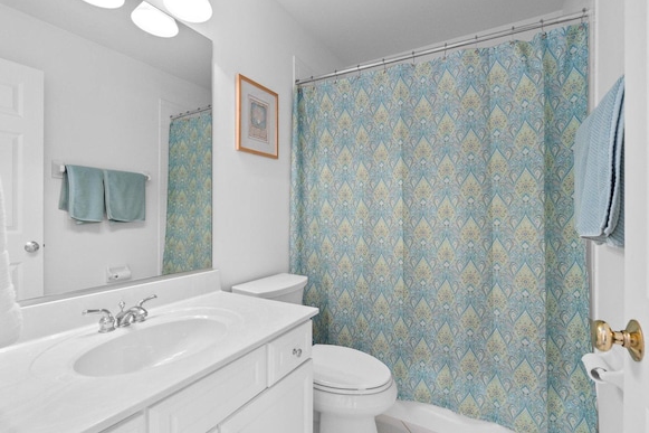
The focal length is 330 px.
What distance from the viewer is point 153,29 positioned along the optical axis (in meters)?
1.30

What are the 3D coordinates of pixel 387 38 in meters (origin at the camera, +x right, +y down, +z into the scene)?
(0.45, -1.30, 2.46)

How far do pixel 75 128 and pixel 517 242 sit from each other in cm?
183

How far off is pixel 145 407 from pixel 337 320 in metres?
1.44

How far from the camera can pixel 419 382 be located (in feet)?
5.86

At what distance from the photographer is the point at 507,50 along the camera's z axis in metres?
1.62

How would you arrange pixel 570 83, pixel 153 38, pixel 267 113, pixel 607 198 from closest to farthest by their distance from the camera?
pixel 607 198 → pixel 153 38 → pixel 570 83 → pixel 267 113

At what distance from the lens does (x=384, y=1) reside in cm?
204

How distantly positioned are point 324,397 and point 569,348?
113 cm

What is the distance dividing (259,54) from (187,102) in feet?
2.12

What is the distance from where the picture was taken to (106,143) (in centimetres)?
113

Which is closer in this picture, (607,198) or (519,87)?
(607,198)

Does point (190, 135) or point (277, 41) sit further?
point (277, 41)

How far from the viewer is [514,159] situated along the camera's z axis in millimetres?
1589

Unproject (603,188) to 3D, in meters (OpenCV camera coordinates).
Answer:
(0.78, -0.08, 0.95)

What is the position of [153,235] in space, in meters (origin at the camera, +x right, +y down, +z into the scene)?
(-0.69, 0.08, 1.29)

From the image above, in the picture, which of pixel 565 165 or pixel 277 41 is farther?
pixel 277 41

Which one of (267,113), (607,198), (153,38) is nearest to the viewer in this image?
(607,198)

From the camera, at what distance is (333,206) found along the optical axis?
2037 mm

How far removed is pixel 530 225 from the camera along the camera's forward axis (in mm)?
1546

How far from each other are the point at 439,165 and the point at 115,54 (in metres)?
1.52

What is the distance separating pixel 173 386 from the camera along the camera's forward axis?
69 cm

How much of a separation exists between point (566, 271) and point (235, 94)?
1784 millimetres
